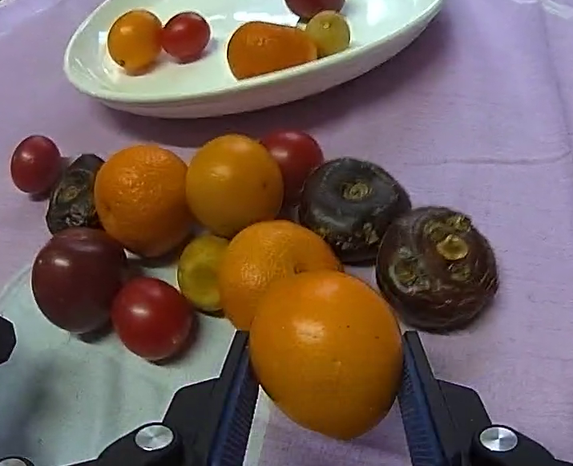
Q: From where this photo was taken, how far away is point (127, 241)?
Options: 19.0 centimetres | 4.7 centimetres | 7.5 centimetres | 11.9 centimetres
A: 19.0 centimetres
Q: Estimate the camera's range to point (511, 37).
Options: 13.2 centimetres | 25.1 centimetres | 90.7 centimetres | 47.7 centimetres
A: 25.1 centimetres
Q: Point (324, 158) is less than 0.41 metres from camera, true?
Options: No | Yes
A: Yes
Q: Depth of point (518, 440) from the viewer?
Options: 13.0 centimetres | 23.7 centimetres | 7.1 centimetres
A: 7.1 centimetres
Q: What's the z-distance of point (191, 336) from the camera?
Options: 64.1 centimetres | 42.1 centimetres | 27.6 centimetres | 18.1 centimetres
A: 18.1 centimetres
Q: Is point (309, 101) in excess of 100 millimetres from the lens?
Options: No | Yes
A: Yes
